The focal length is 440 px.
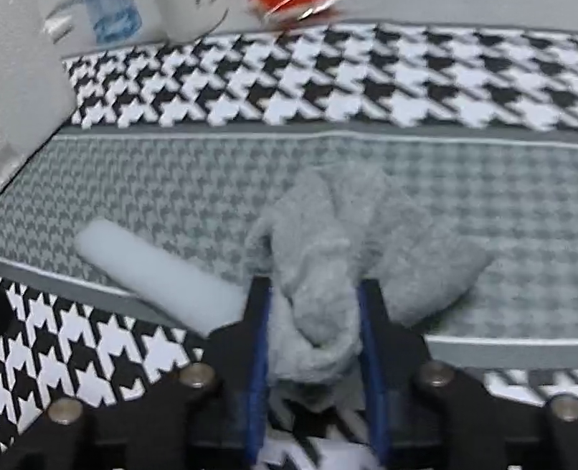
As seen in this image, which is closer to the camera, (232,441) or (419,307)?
(232,441)

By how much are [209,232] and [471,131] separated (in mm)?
134

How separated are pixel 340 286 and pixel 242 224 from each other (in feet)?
0.288

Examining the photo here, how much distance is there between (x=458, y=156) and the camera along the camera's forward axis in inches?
7.51

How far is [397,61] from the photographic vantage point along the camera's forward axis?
0.826ft

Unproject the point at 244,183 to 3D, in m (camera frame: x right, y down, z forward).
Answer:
(-0.022, -0.025, 0.210)

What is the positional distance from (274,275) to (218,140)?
130 millimetres

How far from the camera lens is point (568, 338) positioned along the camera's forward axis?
0.127m

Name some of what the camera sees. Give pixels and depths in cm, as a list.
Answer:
- roll [163,278]: 17.0 cm
- houndstooth counter [565,207]: 16.0 cm

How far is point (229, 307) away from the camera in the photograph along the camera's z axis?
6.09 inches

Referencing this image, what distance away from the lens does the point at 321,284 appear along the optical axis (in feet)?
0.374

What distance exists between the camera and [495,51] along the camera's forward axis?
24.0 cm

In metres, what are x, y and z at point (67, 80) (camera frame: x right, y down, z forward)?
(-0.167, -0.109, 0.282)

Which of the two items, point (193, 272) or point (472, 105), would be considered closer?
point (193, 272)

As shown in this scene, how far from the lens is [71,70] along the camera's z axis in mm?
359

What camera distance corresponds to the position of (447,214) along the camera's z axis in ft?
0.565

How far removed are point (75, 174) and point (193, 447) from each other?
22.2cm
